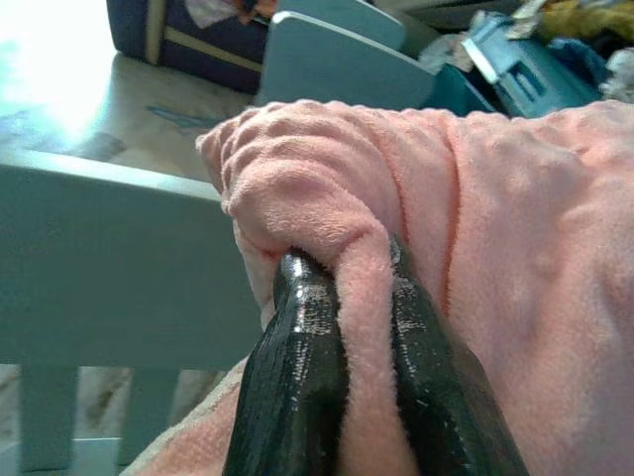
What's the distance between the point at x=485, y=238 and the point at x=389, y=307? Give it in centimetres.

About 5.1cm

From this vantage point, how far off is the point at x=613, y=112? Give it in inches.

About 6.6in

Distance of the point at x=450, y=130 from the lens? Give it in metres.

About 0.143m

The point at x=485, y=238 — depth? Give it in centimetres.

About 10.3cm

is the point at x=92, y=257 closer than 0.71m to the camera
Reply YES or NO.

YES

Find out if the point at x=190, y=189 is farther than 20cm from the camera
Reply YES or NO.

YES

